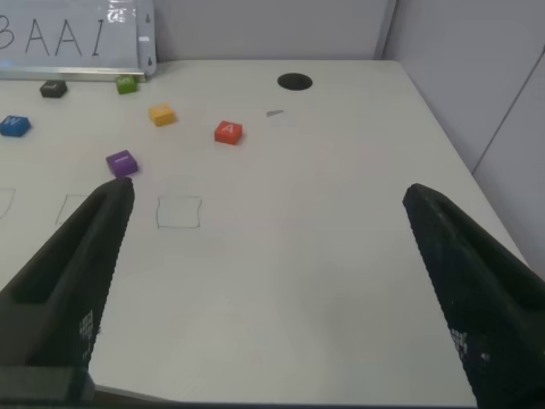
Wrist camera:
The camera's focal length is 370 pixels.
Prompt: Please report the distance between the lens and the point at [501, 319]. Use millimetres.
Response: 84 millimetres or so.

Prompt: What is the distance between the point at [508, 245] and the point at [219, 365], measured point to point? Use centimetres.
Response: 33 centimetres or so.

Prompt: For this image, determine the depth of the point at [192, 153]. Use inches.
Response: Maybe 19 inches.

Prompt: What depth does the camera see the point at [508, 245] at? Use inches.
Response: Approximately 16 inches.

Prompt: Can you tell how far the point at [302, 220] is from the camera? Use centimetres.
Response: Around 42 centimetres.

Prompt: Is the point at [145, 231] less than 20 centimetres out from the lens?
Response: no

